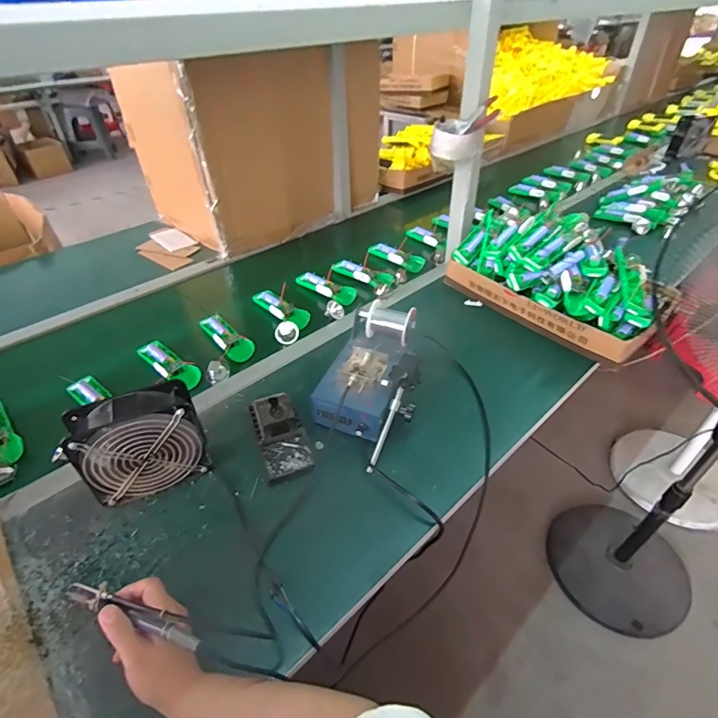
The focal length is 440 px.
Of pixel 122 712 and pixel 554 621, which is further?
pixel 554 621

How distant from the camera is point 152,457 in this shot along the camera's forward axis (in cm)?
53.3

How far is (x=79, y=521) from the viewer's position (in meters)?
0.527

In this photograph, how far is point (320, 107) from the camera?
3.235 feet

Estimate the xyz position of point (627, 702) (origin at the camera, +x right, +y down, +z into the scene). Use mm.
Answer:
(570, 729, 925)

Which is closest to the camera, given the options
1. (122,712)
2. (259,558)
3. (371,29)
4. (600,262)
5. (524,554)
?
(122,712)

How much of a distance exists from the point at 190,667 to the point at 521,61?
2406 millimetres

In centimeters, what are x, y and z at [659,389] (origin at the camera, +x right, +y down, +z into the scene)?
(109.1, 11.2, 158.0)

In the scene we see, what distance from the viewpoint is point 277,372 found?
2.529ft

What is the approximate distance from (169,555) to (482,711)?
2.537 feet

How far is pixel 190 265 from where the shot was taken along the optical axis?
1.043 metres

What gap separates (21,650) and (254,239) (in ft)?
2.994

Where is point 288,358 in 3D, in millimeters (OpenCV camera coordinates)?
(-131, -1, 804)

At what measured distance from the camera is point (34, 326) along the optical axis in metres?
0.817

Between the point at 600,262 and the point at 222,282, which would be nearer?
the point at 600,262

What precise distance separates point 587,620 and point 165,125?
1.565 meters

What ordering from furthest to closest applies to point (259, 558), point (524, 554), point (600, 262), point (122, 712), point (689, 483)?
point (524, 554) > point (689, 483) > point (600, 262) > point (259, 558) > point (122, 712)

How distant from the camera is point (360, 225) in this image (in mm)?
1285

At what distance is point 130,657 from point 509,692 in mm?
864

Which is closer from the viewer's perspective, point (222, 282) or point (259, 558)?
point (259, 558)

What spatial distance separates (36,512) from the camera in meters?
0.534

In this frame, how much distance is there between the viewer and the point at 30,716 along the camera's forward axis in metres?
0.379

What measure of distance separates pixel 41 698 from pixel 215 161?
923 mm
